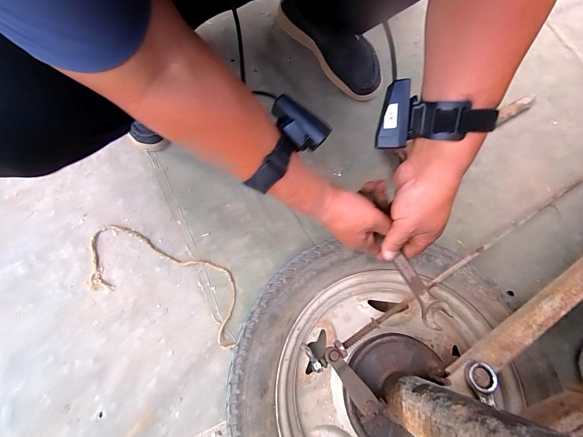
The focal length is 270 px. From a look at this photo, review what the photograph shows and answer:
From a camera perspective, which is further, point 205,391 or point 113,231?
point 113,231

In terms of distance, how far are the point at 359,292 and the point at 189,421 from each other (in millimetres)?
338

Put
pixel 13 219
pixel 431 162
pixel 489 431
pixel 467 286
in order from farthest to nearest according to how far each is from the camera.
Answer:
1. pixel 13 219
2. pixel 467 286
3. pixel 431 162
4. pixel 489 431

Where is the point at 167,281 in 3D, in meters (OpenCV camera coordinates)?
(-0.217, 0.110, 0.478)

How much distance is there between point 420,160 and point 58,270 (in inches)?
23.38

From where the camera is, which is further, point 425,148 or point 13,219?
point 13,219

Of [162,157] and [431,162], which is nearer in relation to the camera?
[431,162]

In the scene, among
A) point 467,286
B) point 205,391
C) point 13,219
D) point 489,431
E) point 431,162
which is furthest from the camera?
point 13,219

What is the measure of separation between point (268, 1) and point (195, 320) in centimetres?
64.4

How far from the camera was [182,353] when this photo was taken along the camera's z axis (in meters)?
0.439

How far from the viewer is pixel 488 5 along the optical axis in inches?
8.43

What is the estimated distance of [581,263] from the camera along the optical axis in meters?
0.342

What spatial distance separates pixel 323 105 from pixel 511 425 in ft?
1.668

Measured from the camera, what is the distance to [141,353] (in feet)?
1.464

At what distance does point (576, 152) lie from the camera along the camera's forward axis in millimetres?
526

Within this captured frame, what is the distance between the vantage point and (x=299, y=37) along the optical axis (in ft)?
1.808

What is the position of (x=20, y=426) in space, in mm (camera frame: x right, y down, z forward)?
(-415, 319, 418)

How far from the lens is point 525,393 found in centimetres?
35.1

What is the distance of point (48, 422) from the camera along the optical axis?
16.72 inches

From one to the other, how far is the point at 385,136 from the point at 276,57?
377mm

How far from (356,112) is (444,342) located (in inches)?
16.76

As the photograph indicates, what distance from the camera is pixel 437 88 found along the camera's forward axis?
0.855 ft

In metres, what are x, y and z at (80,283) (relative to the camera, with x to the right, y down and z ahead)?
(-0.365, 0.113, 0.472)
